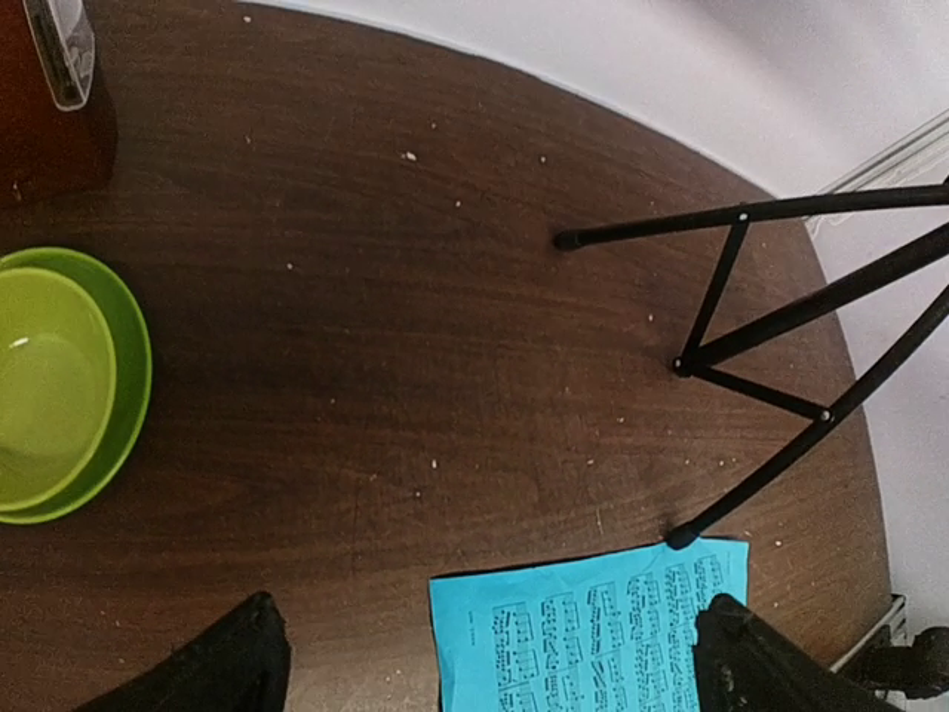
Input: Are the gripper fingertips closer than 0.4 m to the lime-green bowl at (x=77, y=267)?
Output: yes
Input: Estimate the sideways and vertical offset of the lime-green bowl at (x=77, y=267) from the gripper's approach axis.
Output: 0.229 m to the left; 0.053 m up
